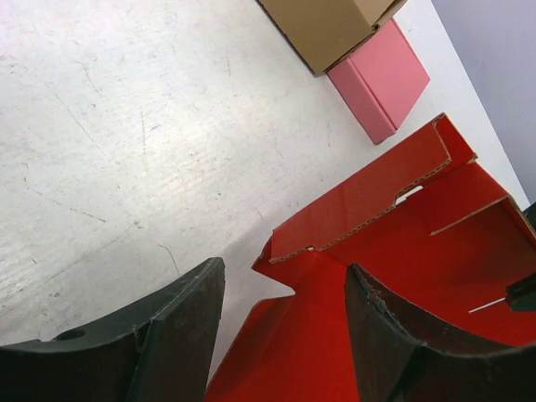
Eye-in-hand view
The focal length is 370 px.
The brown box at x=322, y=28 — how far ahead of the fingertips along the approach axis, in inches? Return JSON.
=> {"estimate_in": 8.7}
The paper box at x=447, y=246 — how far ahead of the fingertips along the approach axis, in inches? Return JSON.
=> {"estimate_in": 0.6}
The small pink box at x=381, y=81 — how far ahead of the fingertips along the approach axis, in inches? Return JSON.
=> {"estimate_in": 9.3}
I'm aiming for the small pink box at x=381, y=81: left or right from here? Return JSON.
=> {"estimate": "right"}
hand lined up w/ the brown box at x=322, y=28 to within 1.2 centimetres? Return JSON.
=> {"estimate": false}
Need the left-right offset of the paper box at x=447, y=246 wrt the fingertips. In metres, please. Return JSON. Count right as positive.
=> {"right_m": 0.073}
